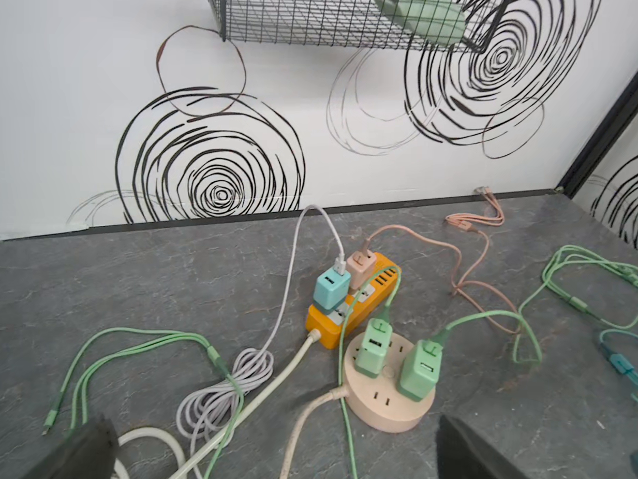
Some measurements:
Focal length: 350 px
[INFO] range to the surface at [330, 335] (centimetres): 42.7
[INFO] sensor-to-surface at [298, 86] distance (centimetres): 52.8
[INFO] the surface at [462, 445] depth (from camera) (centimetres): 8.7
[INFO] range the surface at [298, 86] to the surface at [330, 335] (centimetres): 34.5
